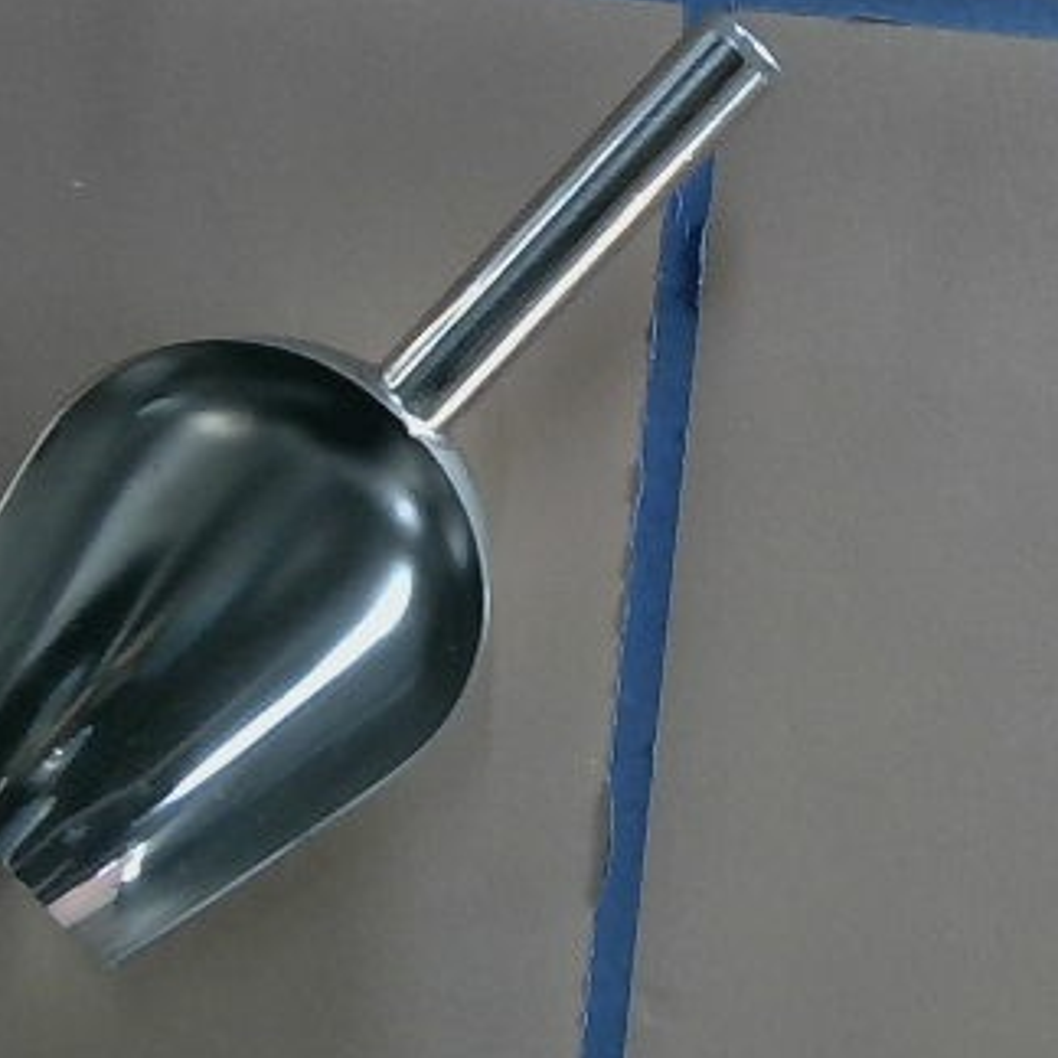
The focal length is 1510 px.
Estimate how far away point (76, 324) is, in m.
0.333
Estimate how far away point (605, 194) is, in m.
0.282
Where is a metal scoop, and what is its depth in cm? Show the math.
Location: (207, 625)
Opposite edges: (1, 859), (723, 20)
Size in the image = sqrt((723 - 1)**2 + (859 - 20)**2) = 1107 px
Real size ~ 23.3 cm
Distance from the camera = focal length * real size / size in the image = 1510 * 23.3 / 1107 = 31.8 cm
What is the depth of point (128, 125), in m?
0.330
